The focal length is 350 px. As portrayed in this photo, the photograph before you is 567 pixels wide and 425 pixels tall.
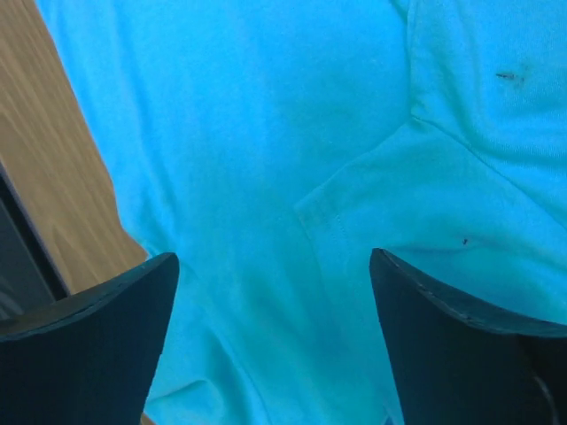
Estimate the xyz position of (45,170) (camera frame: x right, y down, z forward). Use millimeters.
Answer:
(-177, -33, 256)

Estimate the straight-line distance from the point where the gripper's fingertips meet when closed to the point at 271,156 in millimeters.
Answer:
70

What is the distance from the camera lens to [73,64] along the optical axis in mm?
229

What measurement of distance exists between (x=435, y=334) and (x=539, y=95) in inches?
4.67

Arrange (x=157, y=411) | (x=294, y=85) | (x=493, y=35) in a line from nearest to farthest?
(x=493, y=35) < (x=294, y=85) < (x=157, y=411)

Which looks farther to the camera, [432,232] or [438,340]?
[432,232]

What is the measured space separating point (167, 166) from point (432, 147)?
0.154 m

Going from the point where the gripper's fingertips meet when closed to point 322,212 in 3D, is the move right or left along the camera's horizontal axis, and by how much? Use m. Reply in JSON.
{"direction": "right", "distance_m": 0.026}

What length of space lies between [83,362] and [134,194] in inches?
6.56

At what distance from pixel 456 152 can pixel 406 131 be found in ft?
0.084

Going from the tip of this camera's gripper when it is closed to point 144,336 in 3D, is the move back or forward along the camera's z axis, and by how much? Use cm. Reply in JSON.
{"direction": "back", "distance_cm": 3.5}

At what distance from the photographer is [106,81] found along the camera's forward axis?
223mm

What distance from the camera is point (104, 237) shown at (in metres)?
0.248

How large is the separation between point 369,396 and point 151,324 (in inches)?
5.57

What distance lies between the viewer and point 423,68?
16.2 centimetres

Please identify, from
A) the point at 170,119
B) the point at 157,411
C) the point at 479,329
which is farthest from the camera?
the point at 157,411

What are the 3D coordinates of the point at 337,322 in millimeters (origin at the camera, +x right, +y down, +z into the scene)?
(30, 61, 200)

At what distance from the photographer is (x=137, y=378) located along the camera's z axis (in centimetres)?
10.9

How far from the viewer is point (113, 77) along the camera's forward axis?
0.221 meters

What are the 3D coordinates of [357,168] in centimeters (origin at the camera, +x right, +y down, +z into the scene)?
(3.7, -2.4, 18.2)

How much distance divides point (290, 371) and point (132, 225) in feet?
0.458

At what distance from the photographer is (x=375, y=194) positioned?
18.0cm

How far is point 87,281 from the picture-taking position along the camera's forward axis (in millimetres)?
262

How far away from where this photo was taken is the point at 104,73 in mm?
222

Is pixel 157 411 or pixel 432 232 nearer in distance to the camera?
pixel 432 232

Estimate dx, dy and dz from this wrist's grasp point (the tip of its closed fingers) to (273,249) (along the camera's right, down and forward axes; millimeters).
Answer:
(-2, 1, 57)

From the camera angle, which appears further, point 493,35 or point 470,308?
point 493,35
